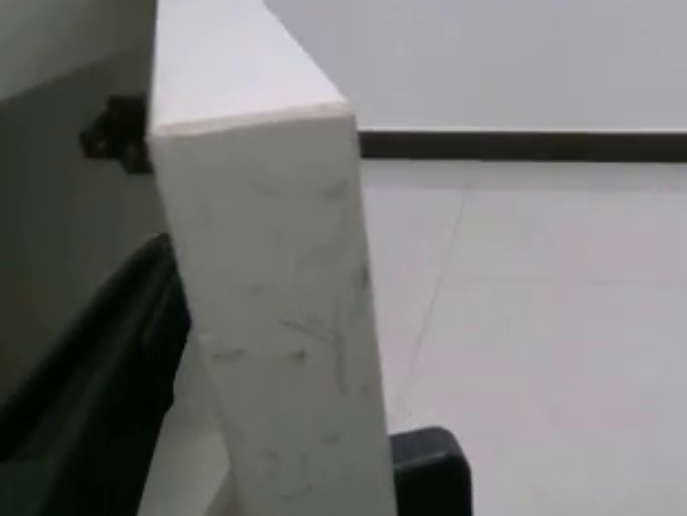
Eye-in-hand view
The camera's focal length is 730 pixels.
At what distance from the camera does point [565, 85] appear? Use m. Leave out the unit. 1.63
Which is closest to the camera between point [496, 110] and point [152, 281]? point [152, 281]
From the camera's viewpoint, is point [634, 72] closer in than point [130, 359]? No.
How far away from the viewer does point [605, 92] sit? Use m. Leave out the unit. 1.63
